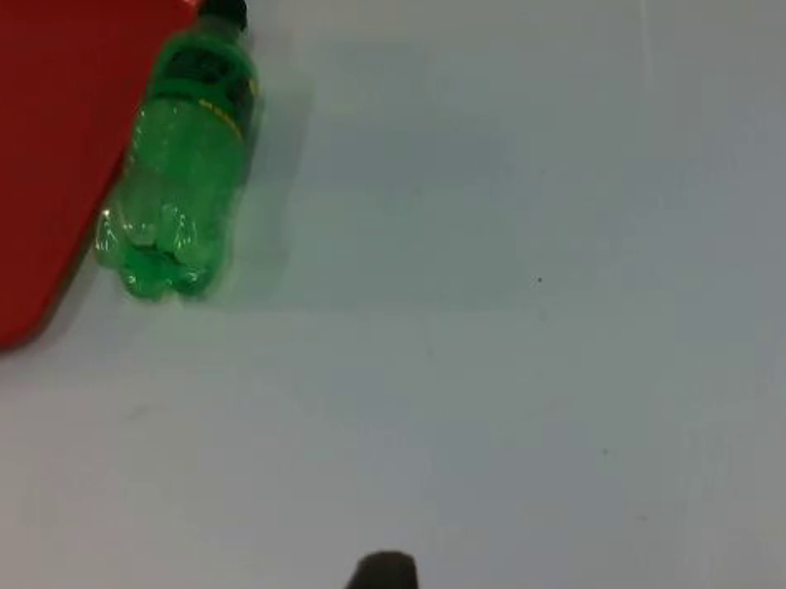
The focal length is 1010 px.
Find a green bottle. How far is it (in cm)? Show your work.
Pixel: (167, 212)
Edges: (133, 130), (246, 158)
Apparent span = √((246 − 133)² + (158 − 130)²) = 116 px
Actual span ≈ 6.2 cm
Distance = focal length × actual span / apparent span = 1010 × 6.2 / 116 = 54.0 cm
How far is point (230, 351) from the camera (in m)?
0.511
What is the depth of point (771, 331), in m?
0.508
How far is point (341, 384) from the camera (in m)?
0.494
